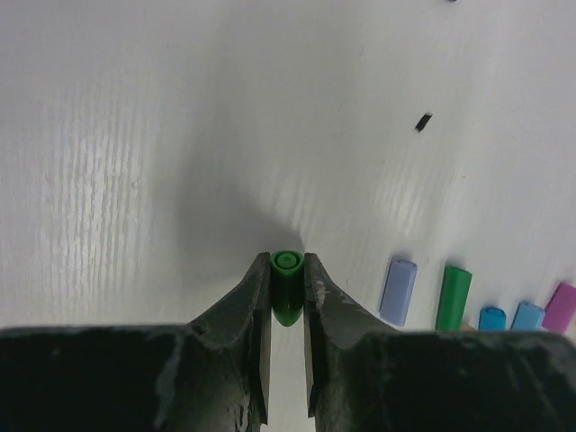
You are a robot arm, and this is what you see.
(1) fingertips to the green cap located at [287, 292] under 5 centimetres?
Solution: Yes
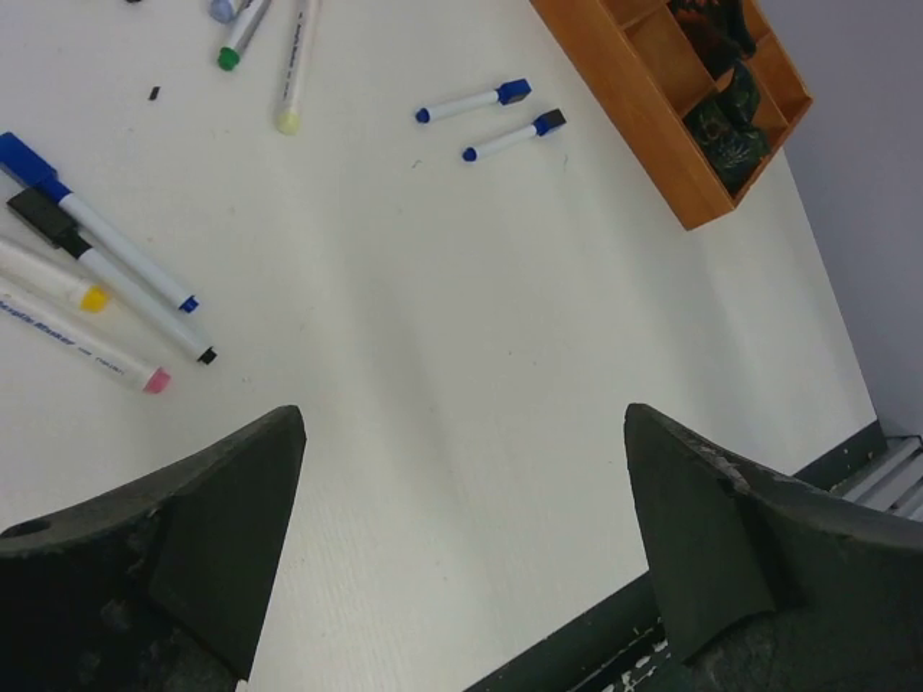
(2) fingertips to the blue pen located at [116, 245] under 50 centimetres?
Solution: Yes
